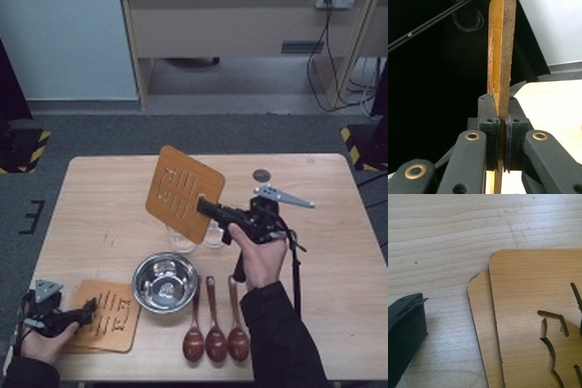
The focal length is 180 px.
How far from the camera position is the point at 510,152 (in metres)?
0.082

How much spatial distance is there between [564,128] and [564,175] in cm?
36.4

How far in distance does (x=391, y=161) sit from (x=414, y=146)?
0.170m

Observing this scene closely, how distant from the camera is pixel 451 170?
5.5 centimetres

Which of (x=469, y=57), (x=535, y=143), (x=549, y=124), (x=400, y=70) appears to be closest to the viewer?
(x=535, y=143)

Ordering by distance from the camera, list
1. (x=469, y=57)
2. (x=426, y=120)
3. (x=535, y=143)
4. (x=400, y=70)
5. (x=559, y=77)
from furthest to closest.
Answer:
(x=559, y=77) > (x=469, y=57) > (x=426, y=120) > (x=400, y=70) > (x=535, y=143)

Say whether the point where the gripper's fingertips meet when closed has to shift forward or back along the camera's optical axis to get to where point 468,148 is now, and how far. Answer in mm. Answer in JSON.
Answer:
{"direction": "back", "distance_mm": 47}

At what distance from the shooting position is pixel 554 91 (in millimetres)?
514

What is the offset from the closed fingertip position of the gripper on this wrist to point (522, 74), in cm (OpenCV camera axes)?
(34.9, -21.7, 156.1)

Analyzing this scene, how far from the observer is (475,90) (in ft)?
5.023

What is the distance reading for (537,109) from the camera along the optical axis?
489 millimetres

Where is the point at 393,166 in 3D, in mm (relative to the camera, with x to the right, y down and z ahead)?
(-628, 479, 1180)

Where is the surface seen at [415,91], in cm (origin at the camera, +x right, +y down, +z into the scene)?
(-49.5, -4.3, 123.0)

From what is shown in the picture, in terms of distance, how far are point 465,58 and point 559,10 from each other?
0.848 metres

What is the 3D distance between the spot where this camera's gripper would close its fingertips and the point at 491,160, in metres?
0.037

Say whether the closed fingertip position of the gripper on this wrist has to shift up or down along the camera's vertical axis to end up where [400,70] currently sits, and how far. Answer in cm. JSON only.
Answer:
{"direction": "up", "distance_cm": 18.2}

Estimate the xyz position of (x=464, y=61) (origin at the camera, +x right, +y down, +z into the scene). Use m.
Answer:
(-0.171, -0.297, 1.449)

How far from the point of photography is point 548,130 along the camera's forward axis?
0.405m

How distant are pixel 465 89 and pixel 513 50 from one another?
54.7 cm

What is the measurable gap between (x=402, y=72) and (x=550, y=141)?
125.7cm

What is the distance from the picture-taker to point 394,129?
1.164 meters

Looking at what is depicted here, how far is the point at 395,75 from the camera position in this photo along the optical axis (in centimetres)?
114.4

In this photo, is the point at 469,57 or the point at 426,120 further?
the point at 469,57

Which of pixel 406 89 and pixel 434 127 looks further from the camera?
pixel 434 127

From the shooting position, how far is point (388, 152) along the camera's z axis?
1.154 metres

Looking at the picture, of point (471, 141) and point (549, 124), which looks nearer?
point (471, 141)

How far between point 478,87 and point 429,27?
0.614 m
